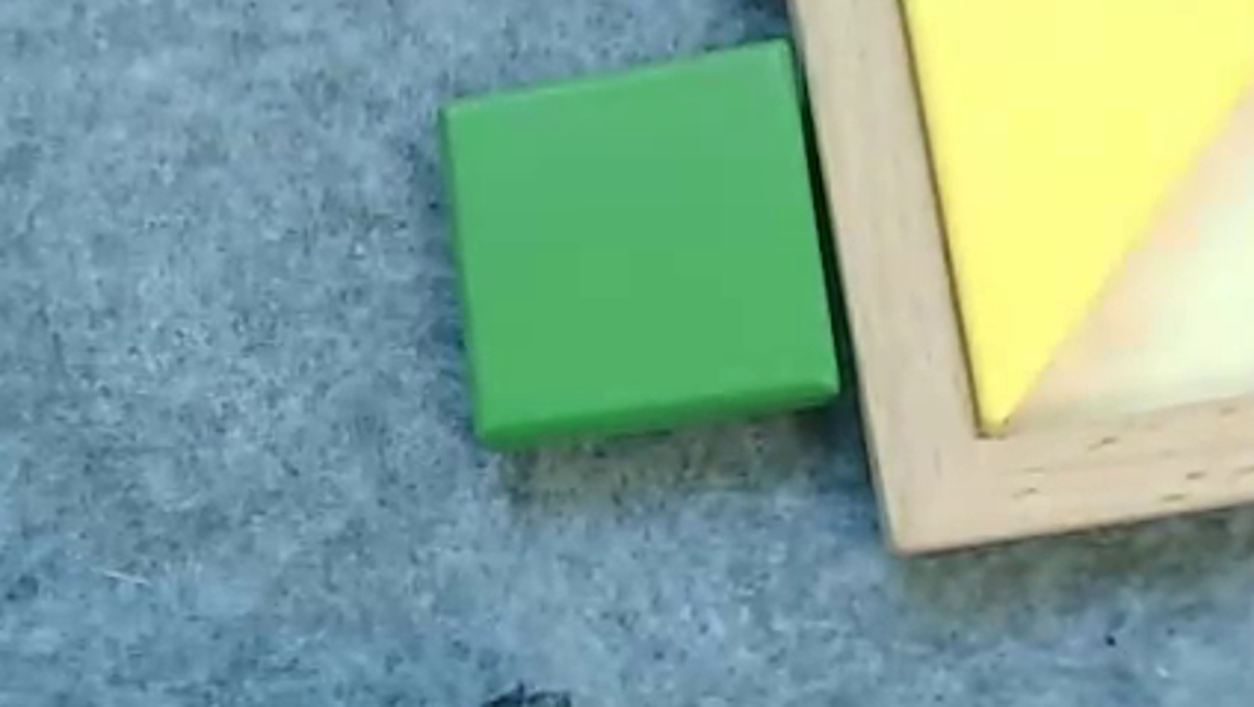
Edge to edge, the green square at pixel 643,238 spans 34 mm.
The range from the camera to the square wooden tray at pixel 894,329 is 121 mm.
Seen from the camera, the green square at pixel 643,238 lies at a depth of 123 mm.
